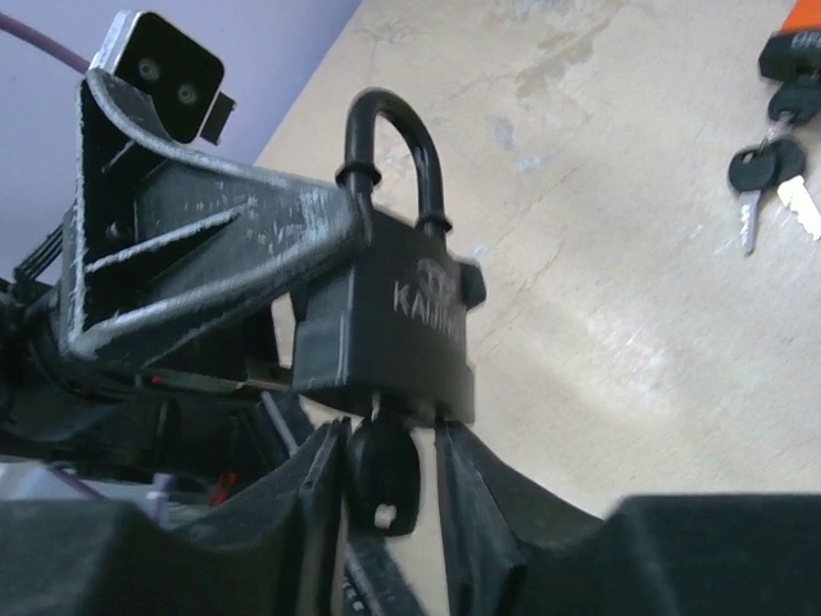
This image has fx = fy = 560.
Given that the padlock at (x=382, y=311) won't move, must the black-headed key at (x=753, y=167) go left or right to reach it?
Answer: left
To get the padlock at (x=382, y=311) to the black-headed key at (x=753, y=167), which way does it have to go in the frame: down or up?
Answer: up
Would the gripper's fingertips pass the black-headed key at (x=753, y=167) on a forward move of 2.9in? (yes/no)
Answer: no
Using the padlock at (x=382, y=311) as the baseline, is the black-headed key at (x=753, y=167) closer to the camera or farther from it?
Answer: farther
